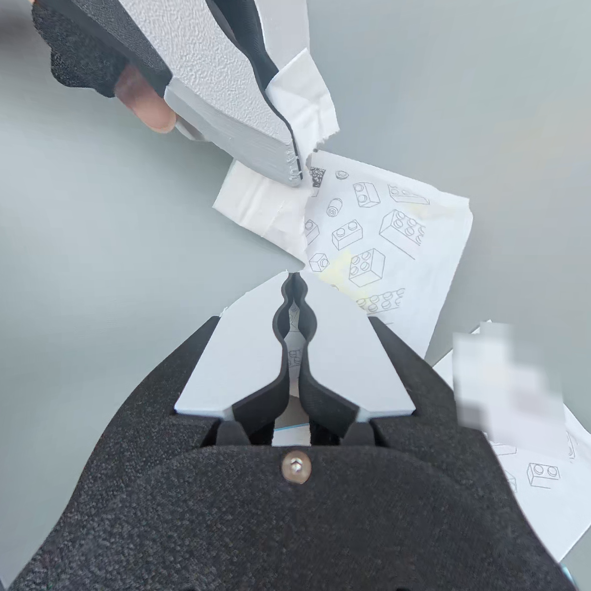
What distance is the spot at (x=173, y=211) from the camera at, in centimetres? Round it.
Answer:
Approx. 14 cm
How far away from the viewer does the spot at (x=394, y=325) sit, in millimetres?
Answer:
Approx. 124 mm
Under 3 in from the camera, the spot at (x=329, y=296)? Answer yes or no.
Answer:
No
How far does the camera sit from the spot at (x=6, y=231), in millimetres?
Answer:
Approx. 134 mm
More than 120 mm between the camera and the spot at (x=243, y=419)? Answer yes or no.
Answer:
No
